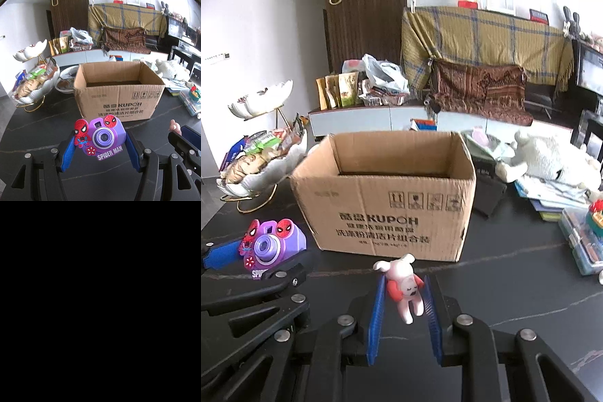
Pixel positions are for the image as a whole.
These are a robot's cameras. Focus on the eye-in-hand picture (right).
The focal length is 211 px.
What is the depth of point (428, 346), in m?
0.227
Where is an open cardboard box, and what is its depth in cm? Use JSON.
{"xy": [388, 213], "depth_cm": 25.8}
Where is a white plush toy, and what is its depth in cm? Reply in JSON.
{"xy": [553, 161], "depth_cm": 37.8}
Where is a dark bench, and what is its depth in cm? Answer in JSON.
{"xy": [529, 292], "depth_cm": 26.6}
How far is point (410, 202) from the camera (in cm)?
24.1
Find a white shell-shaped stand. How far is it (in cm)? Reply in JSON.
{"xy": [255, 171], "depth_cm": 37.8}
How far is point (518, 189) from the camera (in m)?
0.409
